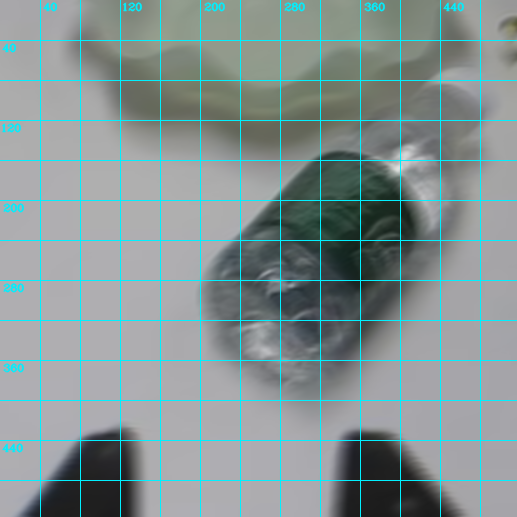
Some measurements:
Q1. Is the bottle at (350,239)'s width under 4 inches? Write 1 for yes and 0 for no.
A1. 1

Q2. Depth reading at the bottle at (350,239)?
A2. 16.2 inches.

